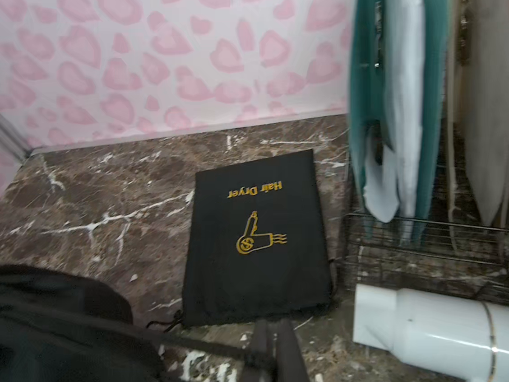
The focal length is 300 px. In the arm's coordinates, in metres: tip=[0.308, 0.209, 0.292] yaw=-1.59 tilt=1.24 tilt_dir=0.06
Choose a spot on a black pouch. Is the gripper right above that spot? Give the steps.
Black pouch: at (256, 263)
Going straight down, the gripper lands: below the image
Gap right in the image ~ -0.083 m
Gap up in the image ~ 0.170 m
Image right, in the arm's axes = (cos(yaw), sin(yaw)) = (cos(-1.59), sin(-1.59)) = (-0.019, -1.000)
Image up, in the arm's axes = (-sin(yaw), cos(yaw)) = (1.000, -0.019)
Move = gap right * image right + gap up * image up = -0.083 * (-0.019, -1.000) + 0.170 * (1.000, -0.019) = (0.172, 0.080) m
New position = tip + move = (0.308, 0.209) + (0.172, 0.080) = (0.480, 0.289) m
Distance to move = sqrt(0.172**2 + 0.080**2) = 0.190 m
Lined up (within 0.02 m)? 0.190 >= 0.02, so no
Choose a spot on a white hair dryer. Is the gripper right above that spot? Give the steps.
White hair dryer: at (478, 342)
Going straight down, the gripper lands: below the image
Gap right in the image ~ 0.138 m
Gap up in the image ~ 0.054 m
Image right, in the arm's axes = (cos(yaw), sin(yaw)) = (cos(-1.59), sin(-1.59)) = (-0.019, -1.000)
Image up, in the arm's axes = (-sin(yaw), cos(yaw)) = (1.000, -0.019)
Move = gap right * image right + gap up * image up = 0.138 * (-0.019, -1.000) + 0.054 * (1.000, -0.019) = (0.051, -0.139) m
New position = tip + move = (0.308, 0.209) + (0.051, -0.139) = (0.359, 0.070) m
Distance to move = sqrt(0.051**2 + (-0.139)**2) = 0.148 m
Lined up (within 0.02 m)? 0.148 >= 0.02, so no
